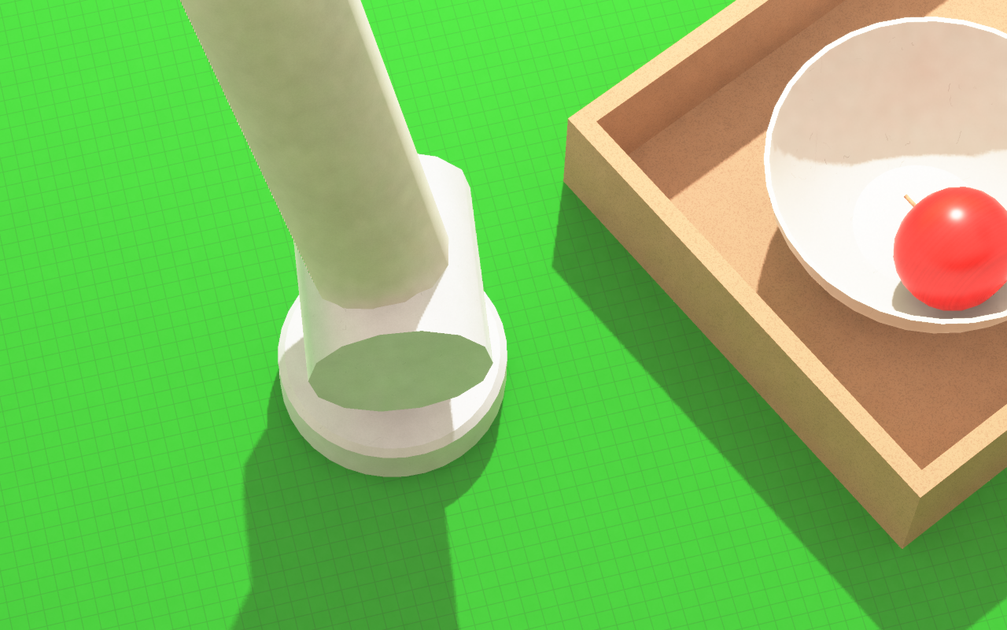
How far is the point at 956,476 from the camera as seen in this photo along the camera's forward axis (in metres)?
1.718

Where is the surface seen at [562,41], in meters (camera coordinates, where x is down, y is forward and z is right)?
(-0.166, 1.908, 0.036)

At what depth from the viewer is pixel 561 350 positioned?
181.7 centimetres

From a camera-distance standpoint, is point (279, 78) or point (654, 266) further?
point (654, 266)

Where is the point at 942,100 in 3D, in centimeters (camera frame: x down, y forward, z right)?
(-12.7, 186.1, 26.0)

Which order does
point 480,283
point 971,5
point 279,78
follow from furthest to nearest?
point 971,5 > point 480,283 > point 279,78

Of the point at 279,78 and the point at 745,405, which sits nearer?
the point at 279,78

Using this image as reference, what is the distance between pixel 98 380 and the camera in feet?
5.915

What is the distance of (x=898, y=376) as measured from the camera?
5.937 ft

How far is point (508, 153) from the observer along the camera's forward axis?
1.873 m

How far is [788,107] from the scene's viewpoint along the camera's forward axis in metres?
1.813

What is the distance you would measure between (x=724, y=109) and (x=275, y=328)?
11.92 inches

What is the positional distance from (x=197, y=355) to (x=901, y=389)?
1.334ft

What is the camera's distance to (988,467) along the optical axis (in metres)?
1.757

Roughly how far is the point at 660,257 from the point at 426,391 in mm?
184

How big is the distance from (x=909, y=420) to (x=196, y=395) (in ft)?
1.342

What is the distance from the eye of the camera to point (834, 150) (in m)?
1.854
